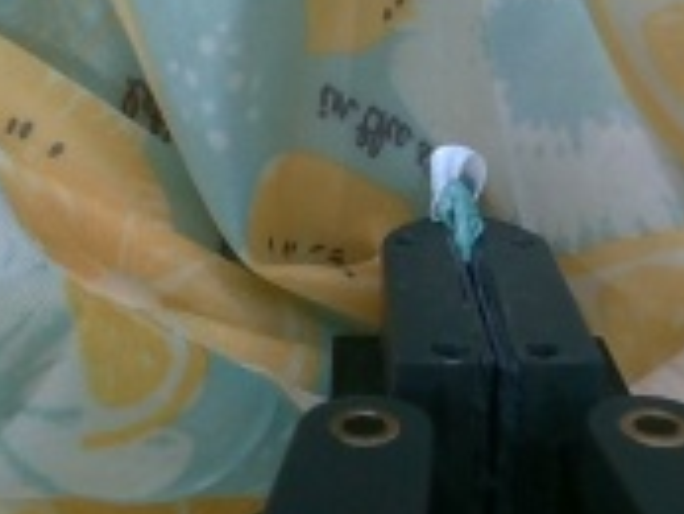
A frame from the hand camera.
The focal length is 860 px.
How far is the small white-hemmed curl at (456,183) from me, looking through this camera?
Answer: 10.2 centimetres
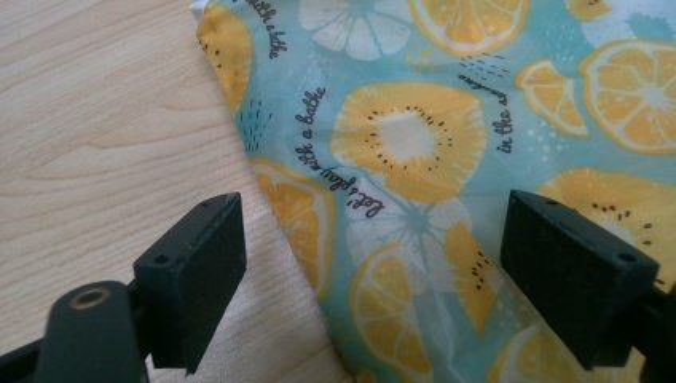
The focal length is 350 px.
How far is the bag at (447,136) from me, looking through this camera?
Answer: 10.1 centimetres
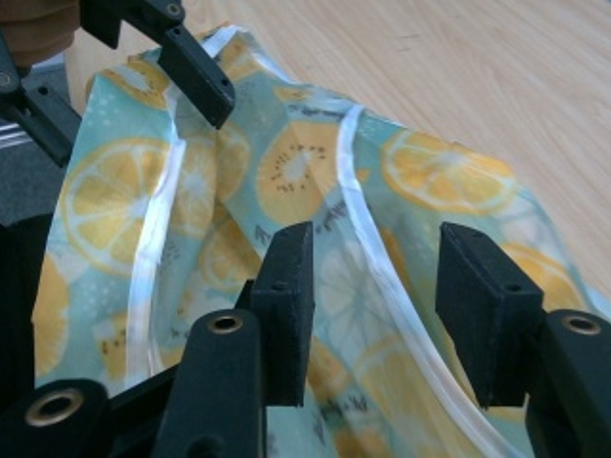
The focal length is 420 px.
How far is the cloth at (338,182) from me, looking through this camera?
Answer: 15.2 centimetres
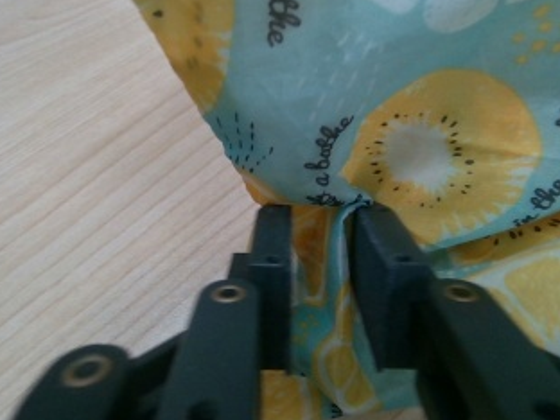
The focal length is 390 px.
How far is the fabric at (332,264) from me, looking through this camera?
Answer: 9.8 centimetres
